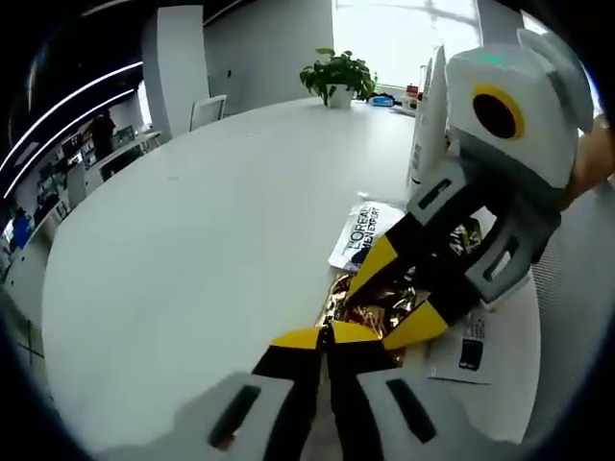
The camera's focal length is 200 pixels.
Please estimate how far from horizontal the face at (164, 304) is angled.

0 degrees

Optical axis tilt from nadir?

48 degrees

